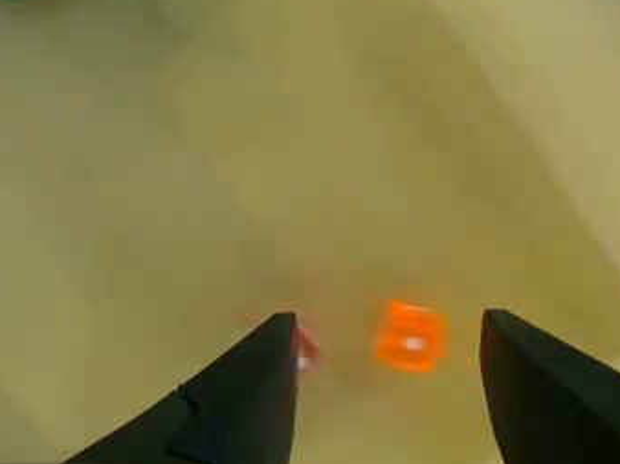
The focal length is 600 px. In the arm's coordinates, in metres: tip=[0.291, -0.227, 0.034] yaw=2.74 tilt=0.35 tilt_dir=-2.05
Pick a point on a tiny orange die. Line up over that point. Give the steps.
Tiny orange die: at (404, 338)
Where the gripper would land: (381, 316)
Error right in the image ~ 0.007 m
Error up in the image ~ -0.006 m
Image right, in the arm's axes = (cos(yaw), sin(yaw)) = (cos(2.74), sin(2.74)) = (-0.920, 0.391)
Image up, in the arm's axes = (-sin(yaw), cos(yaw)) = (-0.391, -0.920)
Move = error right * image right + error up * image up = 0.007 * (-0.920, 0.391) + (-0.006) * (-0.391, -0.920) = (-0.004, 0.008) m
Goal = tip + move = (0.291, -0.227) + (-0.004, 0.008) = (0.287, -0.219) m
Length of the move = sqrt((-0.004)**2 + 0.008**2) = 0.009 m
Lined up before moving (within 0.02 m)? 0.009 < 0.02, so yes
